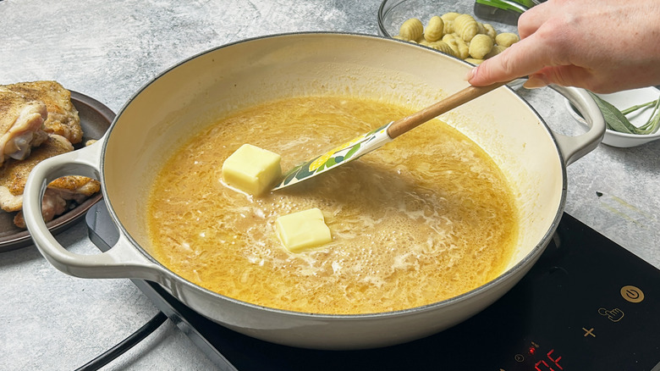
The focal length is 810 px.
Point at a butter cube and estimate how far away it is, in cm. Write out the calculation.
Pixel: (251, 169)
Opposite edges: (222, 171), (281, 168)
Size in pixels = √((281 - 222)² + (171 - 168)²) = 59 px
Physical size ≈ 4.4 cm
Distance from the camera = focal length · physical size / size in pixels = 810 · 4.4 / 59 = 60.4 cm
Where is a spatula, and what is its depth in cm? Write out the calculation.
Pixel: (379, 135)
Opposite edges: (272, 188), (508, 81)
Size in pixels = √((508 - 272)² + (188 - 81)²) = 259 px
Physical size ≈ 18.9 cm
Distance from the camera = focal length · physical size / size in pixels = 810 · 18.9 / 259 = 59.1 cm
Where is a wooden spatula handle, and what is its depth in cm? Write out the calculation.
Pixel: (439, 108)
Opposite edges: (387, 132), (508, 81)
Size in pixels = √((508 - 387)² + (132 - 81)²) = 131 px
Physical size ≈ 9.3 cm
Distance from the camera = focal length · physical size / size in pixels = 810 · 9.3 / 131 = 57.5 cm
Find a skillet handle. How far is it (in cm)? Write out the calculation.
Pixel: (55, 251)
Opposite edges: (38, 164), (118, 276)
Size in pixels = √((118 - 38)² + (276 - 164)²) = 138 px
Physical size ≈ 8.1 cm
Distance from the camera = focal length · physical size / size in pixels = 810 · 8.1 / 138 = 47.5 cm
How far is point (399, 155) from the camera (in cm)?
67.2
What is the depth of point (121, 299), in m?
0.599
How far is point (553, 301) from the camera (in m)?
0.553
